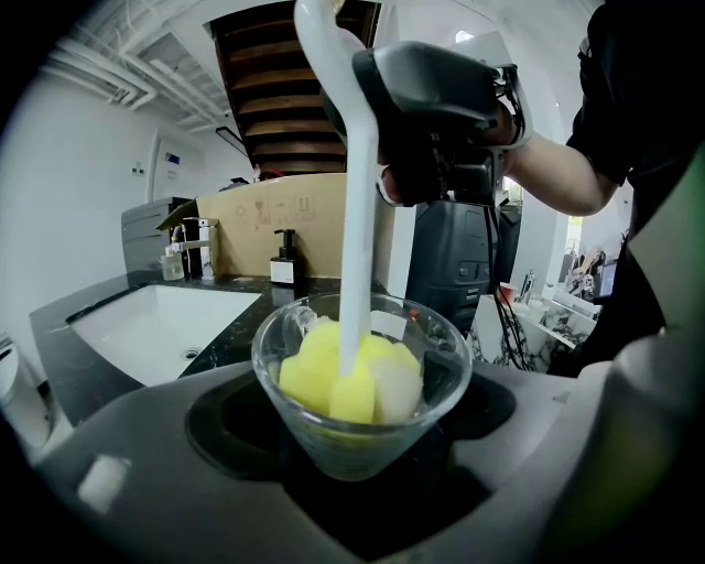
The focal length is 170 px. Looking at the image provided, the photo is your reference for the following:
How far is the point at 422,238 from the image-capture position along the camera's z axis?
0.832 m

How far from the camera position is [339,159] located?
1.844m

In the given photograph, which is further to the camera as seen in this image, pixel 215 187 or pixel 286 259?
pixel 215 187

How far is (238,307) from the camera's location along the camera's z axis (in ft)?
0.887

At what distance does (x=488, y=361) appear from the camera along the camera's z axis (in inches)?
18.50

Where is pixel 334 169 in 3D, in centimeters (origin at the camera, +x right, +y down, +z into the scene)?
(-26.6, -144.0, 195.1)

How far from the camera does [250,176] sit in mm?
2413

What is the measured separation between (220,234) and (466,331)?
126.7 cm

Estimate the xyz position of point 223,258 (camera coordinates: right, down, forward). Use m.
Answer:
(-0.402, -0.062, 0.431)

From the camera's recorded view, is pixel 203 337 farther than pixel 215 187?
No

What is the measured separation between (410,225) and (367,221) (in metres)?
0.684

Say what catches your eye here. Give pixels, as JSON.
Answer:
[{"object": "clear glass cup", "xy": [349, 410]}]

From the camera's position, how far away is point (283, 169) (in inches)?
73.48

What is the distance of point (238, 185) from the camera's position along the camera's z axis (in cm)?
108.4

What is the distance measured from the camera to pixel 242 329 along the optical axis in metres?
0.204

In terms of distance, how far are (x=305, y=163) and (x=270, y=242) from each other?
6.767 feet

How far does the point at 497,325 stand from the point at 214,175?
154.53 inches

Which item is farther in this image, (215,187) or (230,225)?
(215,187)
